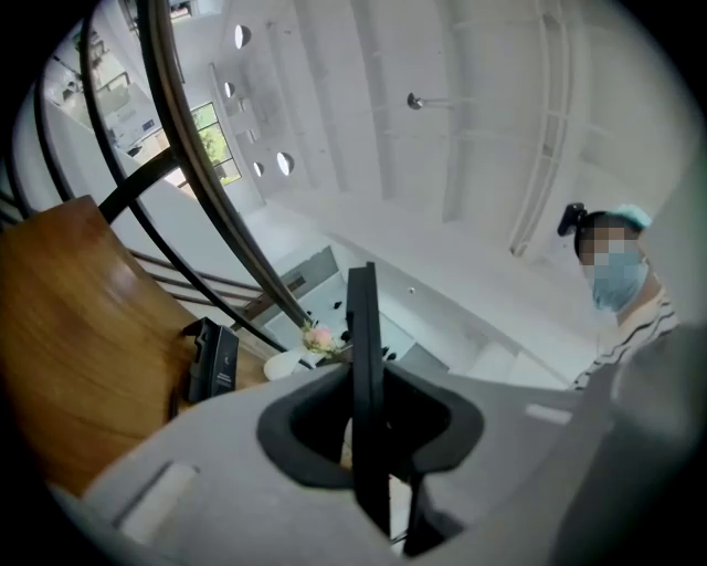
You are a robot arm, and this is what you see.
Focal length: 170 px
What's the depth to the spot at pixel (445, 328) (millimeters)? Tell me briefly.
The spot at pixel (445, 328) sits 3531 millimeters from the camera.
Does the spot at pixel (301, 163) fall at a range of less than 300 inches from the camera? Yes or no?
yes
